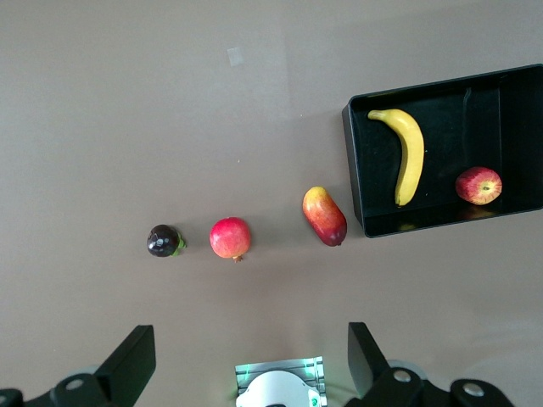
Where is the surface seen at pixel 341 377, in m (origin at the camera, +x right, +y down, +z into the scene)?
(0.153, 0.388, 0.742)

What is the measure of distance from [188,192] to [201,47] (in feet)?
0.89

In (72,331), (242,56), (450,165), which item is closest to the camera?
(242,56)

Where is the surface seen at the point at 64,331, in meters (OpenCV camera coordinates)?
(-0.457, 0.273, 0.712)

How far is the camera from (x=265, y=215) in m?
0.66

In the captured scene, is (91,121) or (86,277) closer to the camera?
(91,121)

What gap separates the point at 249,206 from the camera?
65.9cm

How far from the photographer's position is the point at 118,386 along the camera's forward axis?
0.381 feet

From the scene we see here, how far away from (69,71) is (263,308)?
1.955 feet

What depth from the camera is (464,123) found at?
0.63 metres

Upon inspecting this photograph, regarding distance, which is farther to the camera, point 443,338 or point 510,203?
point 443,338

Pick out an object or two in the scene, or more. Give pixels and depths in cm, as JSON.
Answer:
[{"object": "red apple", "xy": [479, 185], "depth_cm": 59.2}, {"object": "red-yellow mango-like fruit", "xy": [325, 215], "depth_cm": 60.6}, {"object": "red pomegranate", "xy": [230, 237], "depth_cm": 60.6}, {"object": "yellow banana", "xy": [409, 153], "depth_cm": 60.6}, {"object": "small dark fruit", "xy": [164, 241], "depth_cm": 61.6}, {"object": "black box", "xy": [357, 169], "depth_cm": 55.4}]

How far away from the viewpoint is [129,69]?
0.60 metres

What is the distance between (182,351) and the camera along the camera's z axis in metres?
0.72

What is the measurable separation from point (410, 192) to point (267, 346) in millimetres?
443

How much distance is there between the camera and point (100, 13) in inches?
22.92

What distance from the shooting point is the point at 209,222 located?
26.17 inches

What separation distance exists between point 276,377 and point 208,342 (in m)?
0.17
